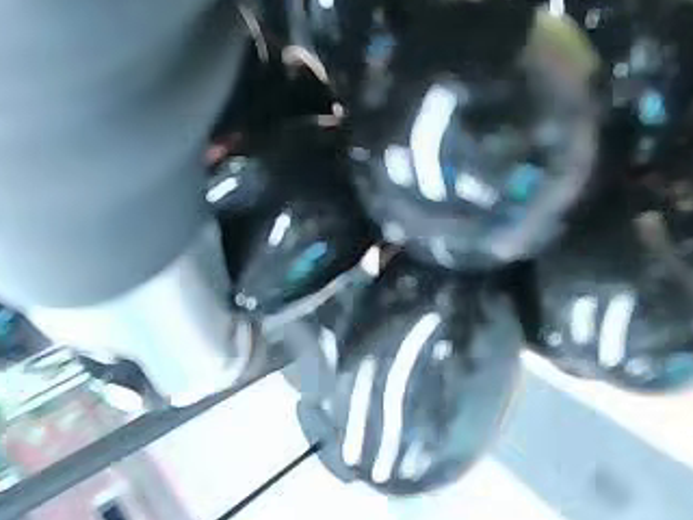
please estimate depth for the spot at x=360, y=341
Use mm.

88 mm.

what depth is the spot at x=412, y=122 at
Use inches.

2.9 in.

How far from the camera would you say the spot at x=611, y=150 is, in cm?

8.4 cm.

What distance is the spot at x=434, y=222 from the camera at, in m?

0.076 m.

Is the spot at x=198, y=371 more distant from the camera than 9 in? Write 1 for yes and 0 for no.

0

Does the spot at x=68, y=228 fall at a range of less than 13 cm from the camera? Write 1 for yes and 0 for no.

1

